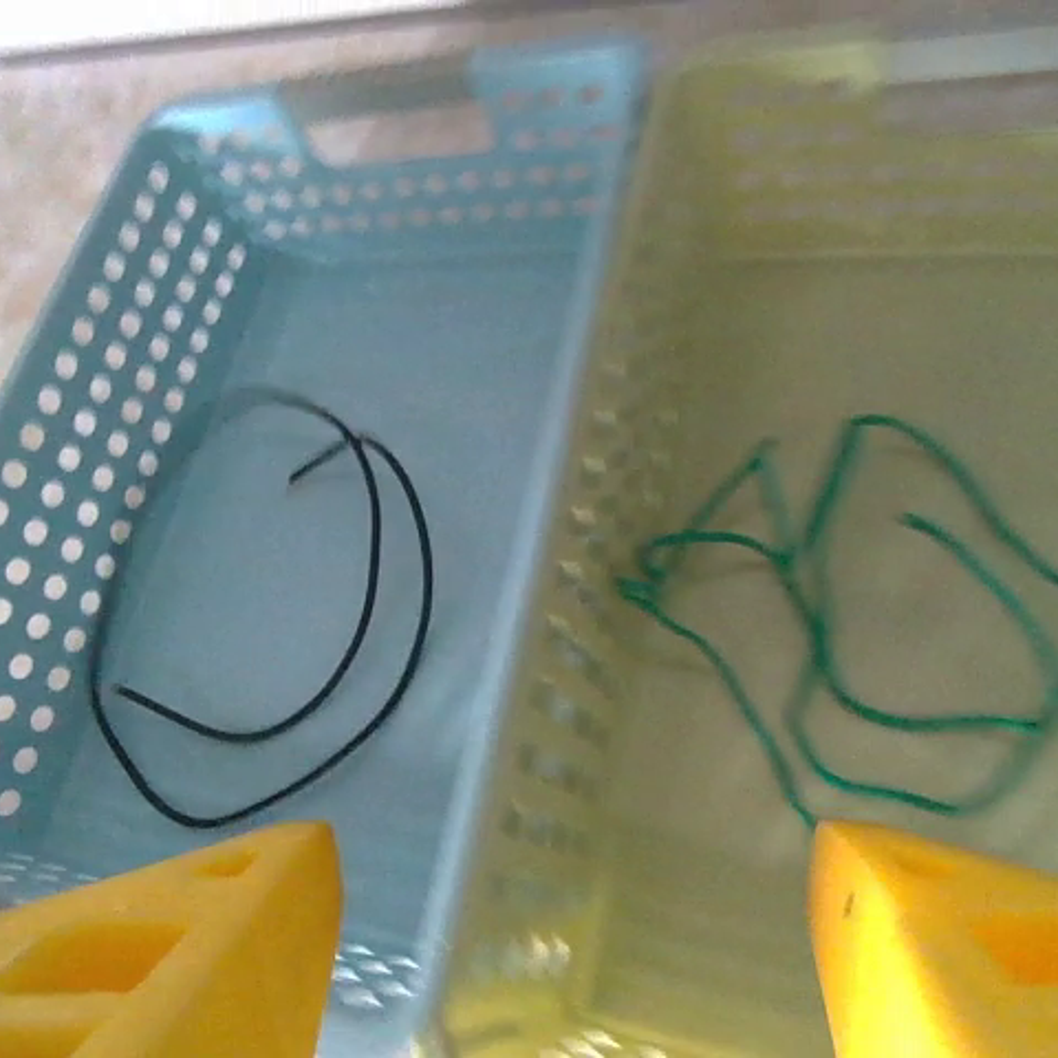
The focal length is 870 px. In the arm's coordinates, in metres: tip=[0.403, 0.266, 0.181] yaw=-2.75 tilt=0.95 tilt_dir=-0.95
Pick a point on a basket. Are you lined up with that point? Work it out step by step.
Basket: at (1041, 287)
Where the gripper would land if lowered straight down: (754, 927)
Offset right in the picture ≈ 0.117 m
Offset up in the picture ≈ 0.193 m
Picture right, in the arm's axes = (cos(yaw), sin(yaw)) = (cos(-2.75), sin(-2.75)) = (-0.924, -0.382)
Picture up, in the arm's axes = (-sin(yaw), cos(yaw)) = (0.382, -0.924)
Move = offset right × picture right + offset up × picture up = 0.117 × (-0.924, -0.382) + 0.193 × (0.382, -0.924) = (-0.034, -0.223) m
Target = tip + move = (0.403, 0.266) + (-0.034, -0.223) = (0.369, 0.043) m
Length of the move = √((-0.034)² + (-0.223)²) = 0.226 m
Lined up (within 0.02 m)? 0.226 ≥ 0.02, so no
